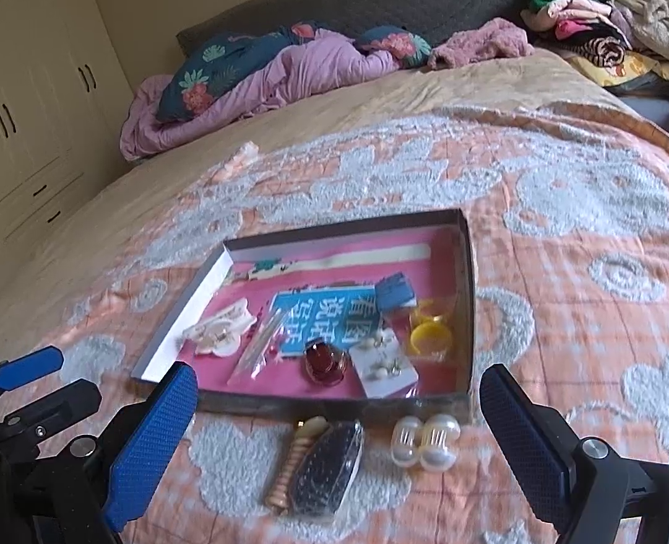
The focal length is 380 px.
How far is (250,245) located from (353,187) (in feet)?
0.630

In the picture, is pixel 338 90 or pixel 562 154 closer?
pixel 562 154

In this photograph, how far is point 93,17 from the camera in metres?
2.008

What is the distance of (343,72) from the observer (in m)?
1.400

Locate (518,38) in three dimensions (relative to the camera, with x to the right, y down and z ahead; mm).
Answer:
(692, -876, 1108)

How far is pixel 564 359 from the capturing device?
23.6 cm

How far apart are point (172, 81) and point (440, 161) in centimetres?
138.5

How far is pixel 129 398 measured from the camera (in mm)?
348

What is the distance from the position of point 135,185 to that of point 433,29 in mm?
1608

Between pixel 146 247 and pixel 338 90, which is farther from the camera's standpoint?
pixel 338 90

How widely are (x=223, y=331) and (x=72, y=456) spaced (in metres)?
0.294

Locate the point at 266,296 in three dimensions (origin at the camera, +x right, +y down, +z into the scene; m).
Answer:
(-0.075, 0.027, 0.414)

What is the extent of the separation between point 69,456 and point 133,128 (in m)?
1.920

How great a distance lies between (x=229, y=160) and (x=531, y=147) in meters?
0.659

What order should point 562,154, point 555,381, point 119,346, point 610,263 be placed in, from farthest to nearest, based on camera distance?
point 562,154 > point 119,346 > point 610,263 > point 555,381

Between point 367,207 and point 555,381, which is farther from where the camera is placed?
point 367,207

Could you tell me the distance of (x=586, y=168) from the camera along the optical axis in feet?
1.440

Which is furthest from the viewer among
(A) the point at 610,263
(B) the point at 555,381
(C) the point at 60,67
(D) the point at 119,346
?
(C) the point at 60,67

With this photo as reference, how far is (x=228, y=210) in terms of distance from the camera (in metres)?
0.670

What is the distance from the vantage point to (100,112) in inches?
88.26

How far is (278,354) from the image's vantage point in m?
0.339

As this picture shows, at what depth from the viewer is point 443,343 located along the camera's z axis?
0.277 meters

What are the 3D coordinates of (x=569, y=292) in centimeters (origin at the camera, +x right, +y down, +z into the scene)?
(20.1, 1.8, 28.0)
